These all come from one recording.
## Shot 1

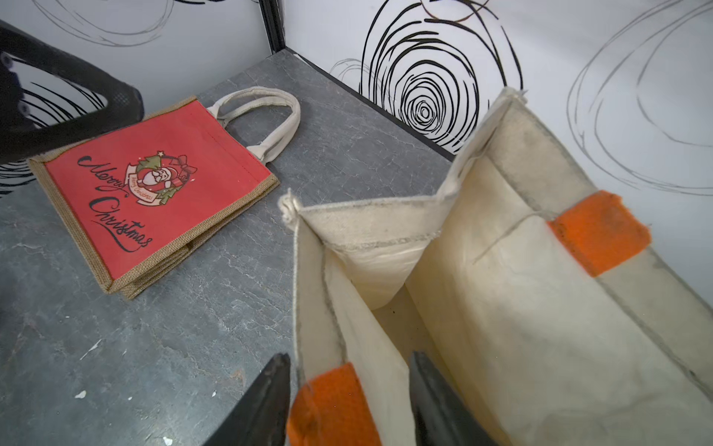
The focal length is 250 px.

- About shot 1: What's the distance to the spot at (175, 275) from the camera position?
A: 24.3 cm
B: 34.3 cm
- B
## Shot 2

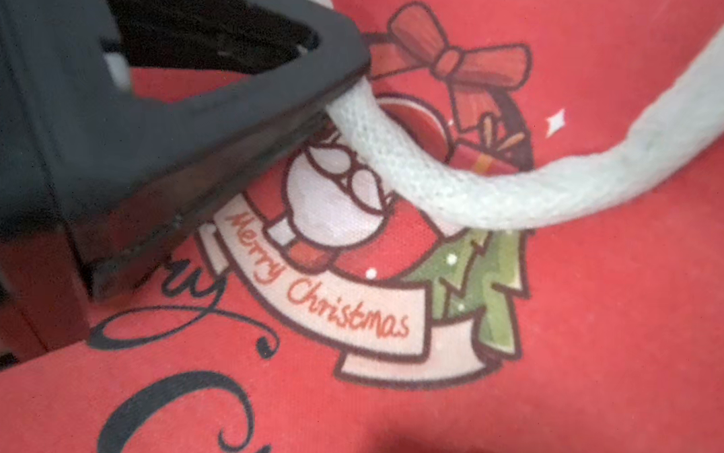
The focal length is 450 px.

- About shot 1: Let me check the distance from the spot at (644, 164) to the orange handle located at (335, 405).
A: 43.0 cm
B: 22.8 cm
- A
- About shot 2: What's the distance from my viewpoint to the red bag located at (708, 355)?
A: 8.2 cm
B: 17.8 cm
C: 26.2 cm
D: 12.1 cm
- A
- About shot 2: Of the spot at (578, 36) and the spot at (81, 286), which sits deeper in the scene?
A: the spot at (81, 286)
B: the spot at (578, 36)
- B
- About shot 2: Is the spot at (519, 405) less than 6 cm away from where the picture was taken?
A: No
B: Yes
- A
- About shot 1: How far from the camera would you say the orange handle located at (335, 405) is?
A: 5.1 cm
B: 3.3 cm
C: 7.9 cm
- C
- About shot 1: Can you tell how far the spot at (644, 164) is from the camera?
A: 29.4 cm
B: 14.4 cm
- A
